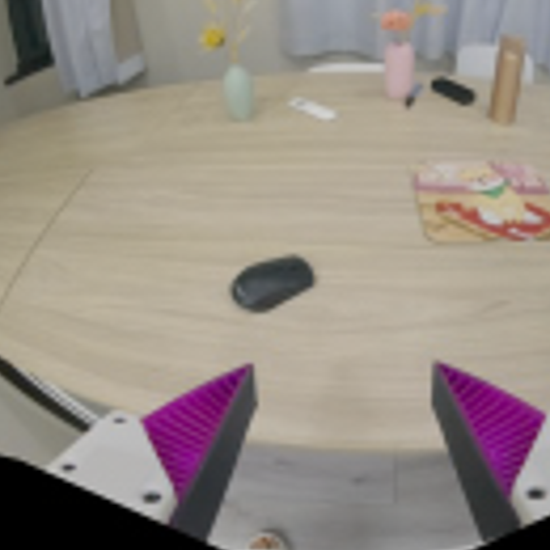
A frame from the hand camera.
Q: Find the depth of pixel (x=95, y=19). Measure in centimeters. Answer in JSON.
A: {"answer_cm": 110.6}
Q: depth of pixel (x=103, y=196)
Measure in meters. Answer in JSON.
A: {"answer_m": 0.725}
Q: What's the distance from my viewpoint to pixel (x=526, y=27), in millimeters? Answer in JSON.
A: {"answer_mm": 953}
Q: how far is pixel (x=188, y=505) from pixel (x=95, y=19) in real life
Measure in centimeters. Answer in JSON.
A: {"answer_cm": 166.9}
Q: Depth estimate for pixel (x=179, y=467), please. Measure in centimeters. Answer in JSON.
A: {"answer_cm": 9.2}
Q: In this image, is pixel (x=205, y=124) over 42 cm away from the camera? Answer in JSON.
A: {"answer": true}
